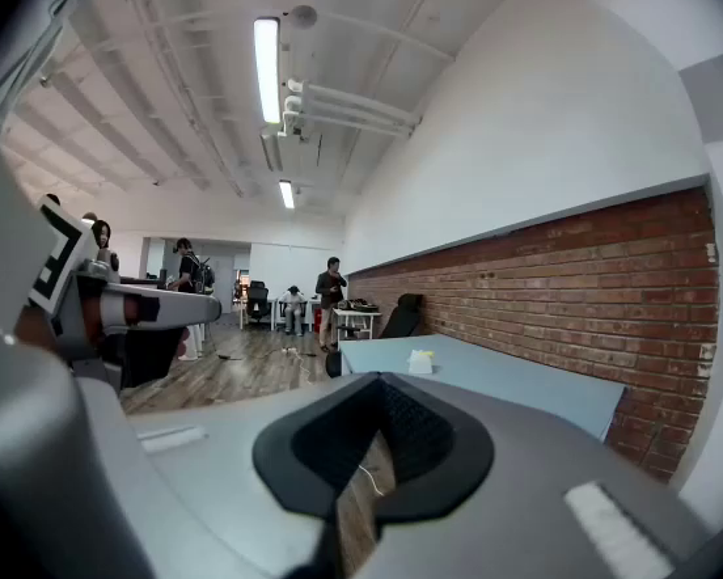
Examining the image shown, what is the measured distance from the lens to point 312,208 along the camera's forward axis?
16.325ft

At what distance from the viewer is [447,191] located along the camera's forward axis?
1217mm

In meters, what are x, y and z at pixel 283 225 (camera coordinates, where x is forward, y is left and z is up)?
(4.927, 2.076, 1.645)

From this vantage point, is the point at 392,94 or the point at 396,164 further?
the point at 396,164

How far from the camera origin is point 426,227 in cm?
148.6

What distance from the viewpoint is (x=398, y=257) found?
196.9cm

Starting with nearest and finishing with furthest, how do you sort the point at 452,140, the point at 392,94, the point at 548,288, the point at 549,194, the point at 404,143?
the point at 549,194 → the point at 548,288 → the point at 452,140 → the point at 392,94 → the point at 404,143

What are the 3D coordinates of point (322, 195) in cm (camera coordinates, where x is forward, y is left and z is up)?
(418.7, 90.5, 210.8)

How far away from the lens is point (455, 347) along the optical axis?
109.3 cm

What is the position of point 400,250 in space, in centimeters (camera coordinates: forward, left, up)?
(193.7, -38.8, 39.0)

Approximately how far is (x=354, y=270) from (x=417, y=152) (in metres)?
2.533

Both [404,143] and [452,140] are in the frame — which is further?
[404,143]

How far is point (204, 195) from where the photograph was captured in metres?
4.403

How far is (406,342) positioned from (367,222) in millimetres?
2486

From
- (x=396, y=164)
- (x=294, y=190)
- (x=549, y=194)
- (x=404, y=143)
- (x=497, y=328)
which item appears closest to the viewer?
(x=549, y=194)

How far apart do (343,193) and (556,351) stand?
169.87 inches

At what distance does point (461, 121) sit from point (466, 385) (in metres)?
1.597

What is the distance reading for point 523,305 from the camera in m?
0.810

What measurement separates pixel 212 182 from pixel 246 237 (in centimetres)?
172.1

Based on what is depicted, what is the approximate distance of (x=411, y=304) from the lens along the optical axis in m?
1.677

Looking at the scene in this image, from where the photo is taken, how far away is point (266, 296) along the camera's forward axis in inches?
167.64

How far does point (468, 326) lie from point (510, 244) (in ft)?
1.923

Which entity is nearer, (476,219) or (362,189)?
(476,219)
